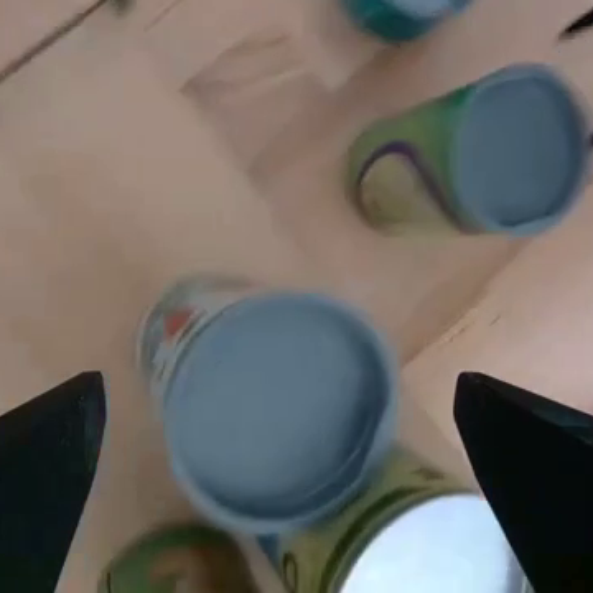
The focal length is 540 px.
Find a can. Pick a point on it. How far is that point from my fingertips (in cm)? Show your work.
Where the fingertips would meet: at (289, 391), depth ≈ 10.9 cm
Can: at (185, 559), depth ≈ 19.7 cm
Forward = object depth - fingertip depth = 19.7 - 10.9 = 8.8 cm
Right of the fingertips ≈ -3.0 cm
Down from the fingertips ≈ 7.8 cm
Distance = √(forward² + right² + down²) = √(8.8² + (-3.0)² + 7.8²) = 12.1 cm
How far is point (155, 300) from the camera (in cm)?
20.6
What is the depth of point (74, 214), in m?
0.194
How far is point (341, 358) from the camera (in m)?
0.143
